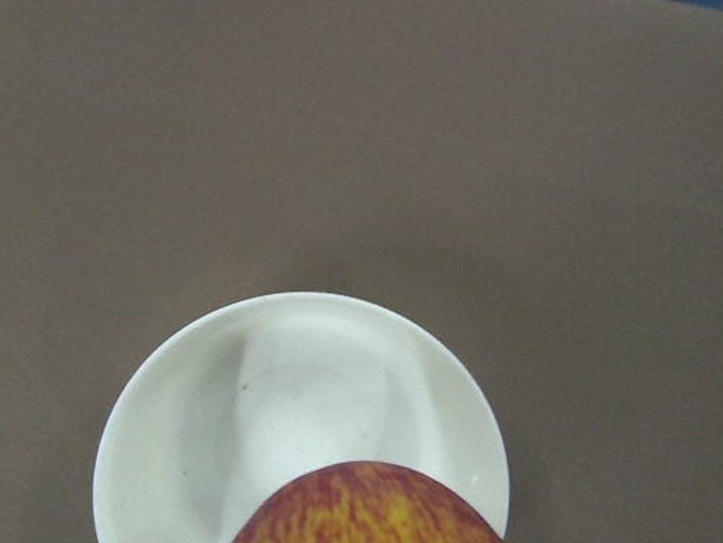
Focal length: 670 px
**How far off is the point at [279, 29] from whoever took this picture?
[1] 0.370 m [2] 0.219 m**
2

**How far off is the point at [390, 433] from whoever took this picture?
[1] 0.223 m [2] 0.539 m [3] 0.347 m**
1

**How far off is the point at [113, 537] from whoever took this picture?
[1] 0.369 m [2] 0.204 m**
2

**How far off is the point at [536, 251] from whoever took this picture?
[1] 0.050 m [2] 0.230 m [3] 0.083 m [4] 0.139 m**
2

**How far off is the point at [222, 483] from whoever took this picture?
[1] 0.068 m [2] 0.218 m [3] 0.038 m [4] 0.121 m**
2

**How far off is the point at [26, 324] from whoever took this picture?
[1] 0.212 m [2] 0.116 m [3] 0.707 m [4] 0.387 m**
1

